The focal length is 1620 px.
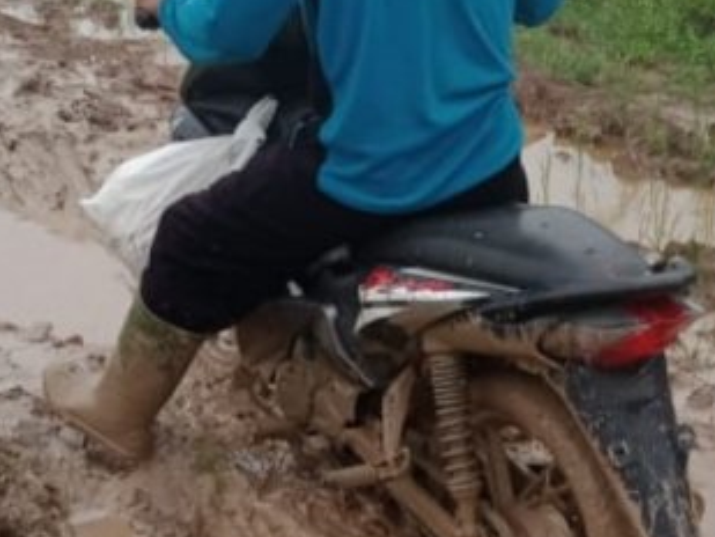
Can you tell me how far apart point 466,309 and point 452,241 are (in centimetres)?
16

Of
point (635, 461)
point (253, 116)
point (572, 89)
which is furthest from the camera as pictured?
point (572, 89)

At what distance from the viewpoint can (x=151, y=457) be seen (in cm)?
390

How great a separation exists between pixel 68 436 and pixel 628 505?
1717mm

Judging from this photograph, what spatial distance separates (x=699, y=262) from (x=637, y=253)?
91.0 inches

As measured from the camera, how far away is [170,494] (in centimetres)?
376

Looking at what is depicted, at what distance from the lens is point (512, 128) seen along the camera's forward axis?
3.17 meters

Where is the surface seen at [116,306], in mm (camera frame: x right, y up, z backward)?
(-728, -113, -4982)

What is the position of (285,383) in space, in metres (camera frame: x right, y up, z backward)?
(-0.16, -0.25, -3.59)

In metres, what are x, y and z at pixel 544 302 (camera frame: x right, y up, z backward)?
(0.32, -0.06, -2.73)

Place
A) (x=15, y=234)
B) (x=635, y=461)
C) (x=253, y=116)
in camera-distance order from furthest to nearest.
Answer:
(x=15, y=234) → (x=253, y=116) → (x=635, y=461)

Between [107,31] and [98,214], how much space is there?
4.56 meters

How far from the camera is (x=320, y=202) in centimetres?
314

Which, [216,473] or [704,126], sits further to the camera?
[704,126]

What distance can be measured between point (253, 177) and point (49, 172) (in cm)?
301

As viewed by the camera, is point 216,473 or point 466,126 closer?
point 466,126

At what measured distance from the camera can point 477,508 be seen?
3.17 meters

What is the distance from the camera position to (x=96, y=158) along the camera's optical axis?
20.3 ft

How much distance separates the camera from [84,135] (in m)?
6.45

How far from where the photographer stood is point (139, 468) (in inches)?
152

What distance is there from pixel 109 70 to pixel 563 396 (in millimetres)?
4850

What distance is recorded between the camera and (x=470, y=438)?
3127 millimetres

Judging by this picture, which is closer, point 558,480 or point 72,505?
point 558,480
